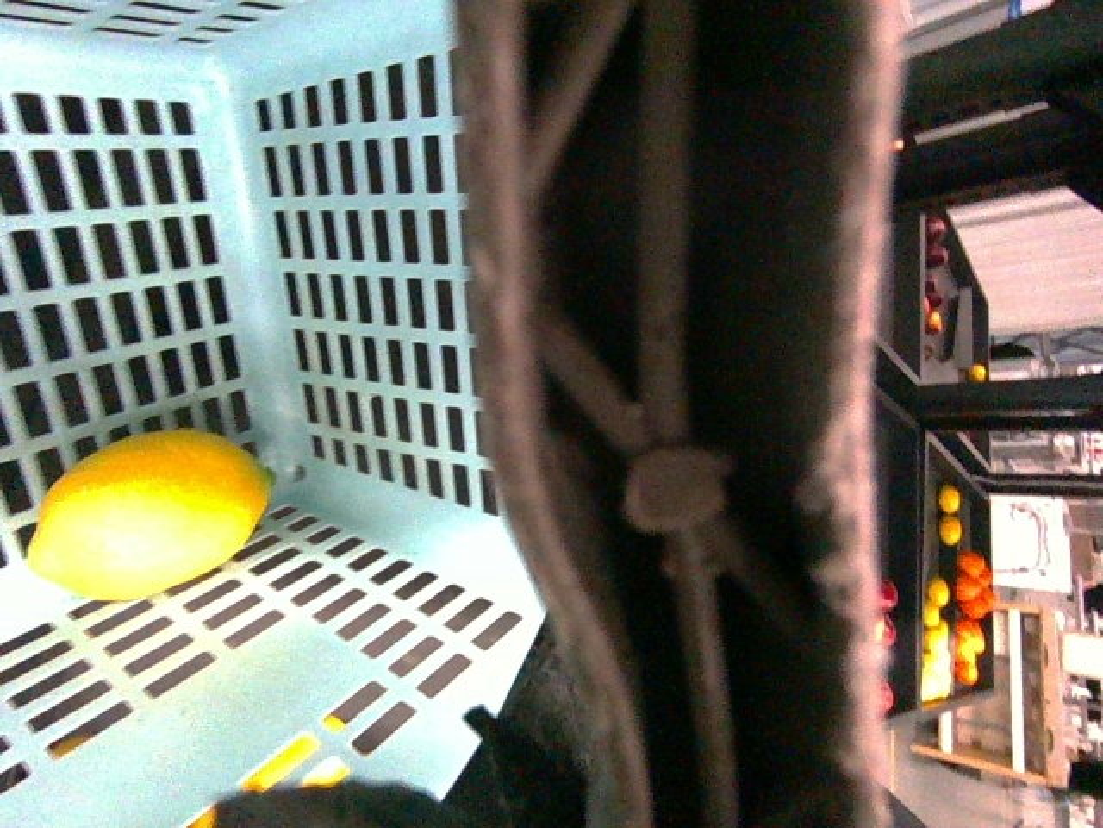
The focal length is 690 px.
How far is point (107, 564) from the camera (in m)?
0.249
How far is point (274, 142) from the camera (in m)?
0.289
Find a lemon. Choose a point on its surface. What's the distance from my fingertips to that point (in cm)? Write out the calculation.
Where the fingertips would meet: pixel (610, 569), depth: about 10.2 cm
Lemon: pixel (147, 511), depth: about 25.2 cm
Ahead = object depth - fingertip depth = 25.2 - 10.2 = 15.0 cm
Right of the fingertips: about -15.8 cm
Down from the fingertips: about 1.1 cm
Total distance = sqrt(ahead^2 + right^2 + down^2) = sqrt(15.0^2 + (-15.8)^2 + 1.1^2) = 21.8 cm
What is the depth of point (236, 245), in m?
0.303
